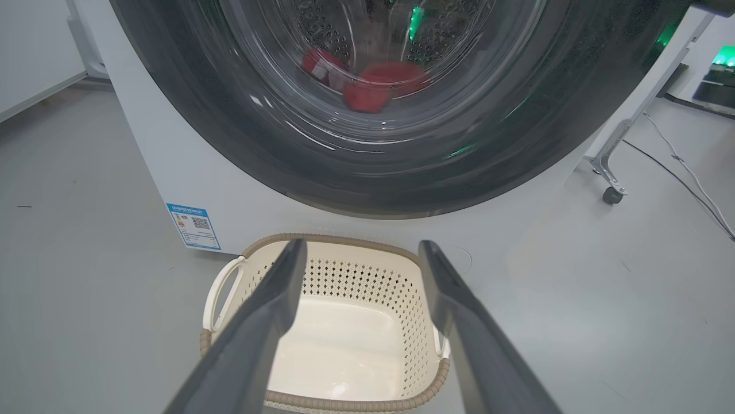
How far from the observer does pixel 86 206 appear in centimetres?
59.3

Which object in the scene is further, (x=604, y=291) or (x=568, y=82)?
(x=604, y=291)

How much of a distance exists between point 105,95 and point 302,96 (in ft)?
3.560

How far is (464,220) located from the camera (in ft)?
1.417

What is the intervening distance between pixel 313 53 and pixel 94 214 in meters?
0.599

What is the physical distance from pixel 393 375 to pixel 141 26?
1.734ft

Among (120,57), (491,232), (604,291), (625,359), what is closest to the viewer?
(120,57)

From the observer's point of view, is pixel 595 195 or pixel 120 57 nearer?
pixel 120 57

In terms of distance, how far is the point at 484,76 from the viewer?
303mm

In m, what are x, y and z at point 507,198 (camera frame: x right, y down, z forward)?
(0.196, -0.035, 0.397)

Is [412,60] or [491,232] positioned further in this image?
[491,232]

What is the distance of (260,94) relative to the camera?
0.307 meters

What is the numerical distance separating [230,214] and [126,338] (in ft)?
0.822

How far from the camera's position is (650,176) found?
1.182 metres

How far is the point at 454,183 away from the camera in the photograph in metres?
0.334

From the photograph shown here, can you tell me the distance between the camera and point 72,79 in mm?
830

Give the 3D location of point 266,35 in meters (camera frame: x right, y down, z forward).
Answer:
(-0.120, -0.218, 0.317)

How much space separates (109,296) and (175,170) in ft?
0.893

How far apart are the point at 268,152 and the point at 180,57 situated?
0.401 feet

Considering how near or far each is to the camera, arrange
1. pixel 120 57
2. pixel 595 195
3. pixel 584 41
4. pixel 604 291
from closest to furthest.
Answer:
pixel 584 41
pixel 120 57
pixel 604 291
pixel 595 195

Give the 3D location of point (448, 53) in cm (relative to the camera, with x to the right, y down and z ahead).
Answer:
(9.3, -20.0, 32.5)

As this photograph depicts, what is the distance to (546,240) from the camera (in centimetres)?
75.7

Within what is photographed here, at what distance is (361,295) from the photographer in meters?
0.513
